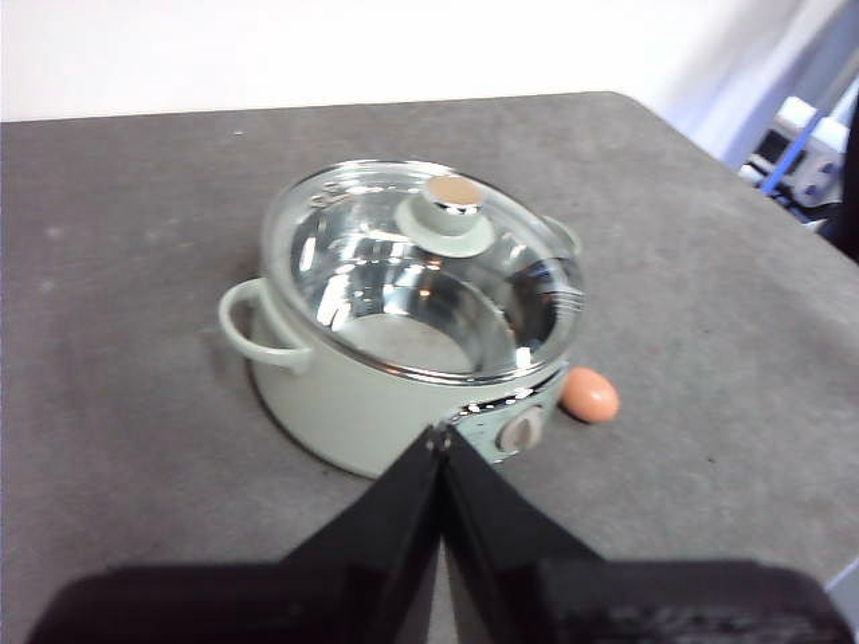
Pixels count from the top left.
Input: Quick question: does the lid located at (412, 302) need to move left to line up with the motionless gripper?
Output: No.
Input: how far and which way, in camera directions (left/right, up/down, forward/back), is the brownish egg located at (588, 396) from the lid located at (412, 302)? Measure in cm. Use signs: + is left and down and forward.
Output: [-15.4, 8.3, -3.4]
